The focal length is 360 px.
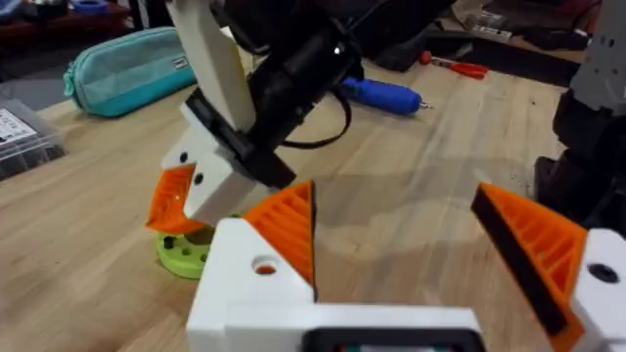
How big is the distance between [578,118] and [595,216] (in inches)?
4.50

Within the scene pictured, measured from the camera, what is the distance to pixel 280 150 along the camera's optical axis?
518 mm

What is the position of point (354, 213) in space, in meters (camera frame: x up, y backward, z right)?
(-0.040, -0.423, 0.053)

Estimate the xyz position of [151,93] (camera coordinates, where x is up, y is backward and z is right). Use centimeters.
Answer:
(14.3, -58.9, -26.3)

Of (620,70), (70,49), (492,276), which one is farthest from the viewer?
(70,49)

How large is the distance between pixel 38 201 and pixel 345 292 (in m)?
0.350

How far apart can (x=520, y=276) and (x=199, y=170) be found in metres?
0.232

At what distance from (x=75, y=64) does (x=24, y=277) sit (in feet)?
1.075

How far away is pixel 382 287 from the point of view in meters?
0.343

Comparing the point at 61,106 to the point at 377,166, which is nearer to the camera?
the point at 377,166

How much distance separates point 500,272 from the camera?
0.371 m

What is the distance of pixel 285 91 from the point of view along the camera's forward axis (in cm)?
27.7

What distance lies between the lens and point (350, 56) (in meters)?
0.284

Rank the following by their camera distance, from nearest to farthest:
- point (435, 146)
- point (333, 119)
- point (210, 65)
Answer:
1. point (210, 65)
2. point (435, 146)
3. point (333, 119)

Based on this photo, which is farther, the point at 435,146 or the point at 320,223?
the point at 435,146

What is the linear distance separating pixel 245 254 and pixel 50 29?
152.9 centimetres

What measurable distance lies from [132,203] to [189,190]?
0.157m

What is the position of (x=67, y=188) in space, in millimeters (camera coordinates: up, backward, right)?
(-10, -416, -285)

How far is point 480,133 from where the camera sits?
609 mm

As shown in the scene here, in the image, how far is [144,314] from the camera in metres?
0.301

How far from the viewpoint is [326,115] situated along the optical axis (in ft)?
2.013

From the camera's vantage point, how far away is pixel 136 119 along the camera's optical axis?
0.552 metres

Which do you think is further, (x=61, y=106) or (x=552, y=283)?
(x=61, y=106)
